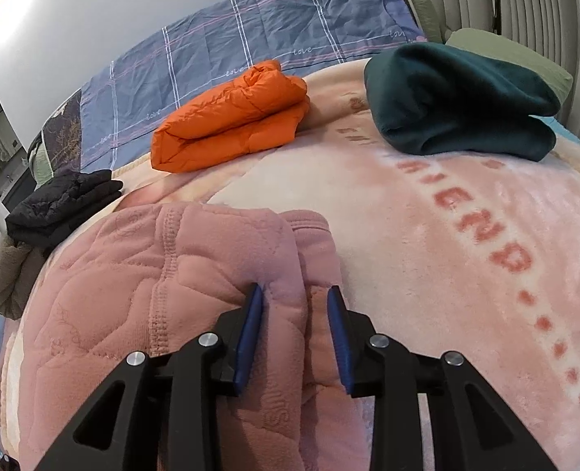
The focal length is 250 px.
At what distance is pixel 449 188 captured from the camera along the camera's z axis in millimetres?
171

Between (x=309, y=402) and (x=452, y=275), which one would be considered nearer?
(x=309, y=402)

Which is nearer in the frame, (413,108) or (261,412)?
(261,412)

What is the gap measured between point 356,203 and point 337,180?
0.04 meters

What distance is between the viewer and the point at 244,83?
33.1 cm

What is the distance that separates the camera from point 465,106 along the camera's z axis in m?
0.19

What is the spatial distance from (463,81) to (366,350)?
0.26m

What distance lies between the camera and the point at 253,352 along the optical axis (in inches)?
3.30

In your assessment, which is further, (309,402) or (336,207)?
(336,207)

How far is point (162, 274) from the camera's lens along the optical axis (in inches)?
4.34

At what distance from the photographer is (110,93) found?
2.543 feet

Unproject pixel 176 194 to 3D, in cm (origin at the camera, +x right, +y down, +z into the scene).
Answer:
(-14.3, -5.1, 29.3)

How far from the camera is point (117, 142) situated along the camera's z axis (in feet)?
2.64

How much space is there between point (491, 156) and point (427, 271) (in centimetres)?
16.4

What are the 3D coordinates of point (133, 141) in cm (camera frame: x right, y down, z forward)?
(-61.4, -36.1, 80.2)

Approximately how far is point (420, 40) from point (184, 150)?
921 mm

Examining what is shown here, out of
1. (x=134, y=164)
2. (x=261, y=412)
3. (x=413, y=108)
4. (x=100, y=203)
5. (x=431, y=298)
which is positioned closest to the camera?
(x=261, y=412)

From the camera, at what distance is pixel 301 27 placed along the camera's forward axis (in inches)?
26.91

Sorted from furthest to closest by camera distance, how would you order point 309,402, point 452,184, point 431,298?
point 452,184
point 431,298
point 309,402

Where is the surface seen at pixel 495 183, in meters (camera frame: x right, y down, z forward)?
(0.172, -0.043, 0.157)

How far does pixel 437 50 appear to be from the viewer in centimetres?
16.6

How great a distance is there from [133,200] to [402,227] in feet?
1.20

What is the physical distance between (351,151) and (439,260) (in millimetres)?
167
